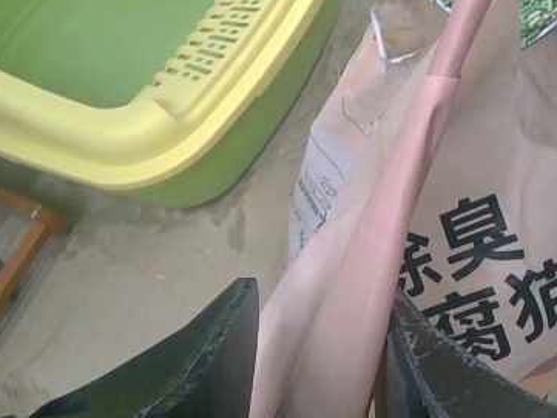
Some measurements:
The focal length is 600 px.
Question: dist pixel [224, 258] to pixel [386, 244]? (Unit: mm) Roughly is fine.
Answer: 315 mm

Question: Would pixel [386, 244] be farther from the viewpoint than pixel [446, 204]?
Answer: no

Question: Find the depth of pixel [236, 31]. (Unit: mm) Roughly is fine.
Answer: 376 mm

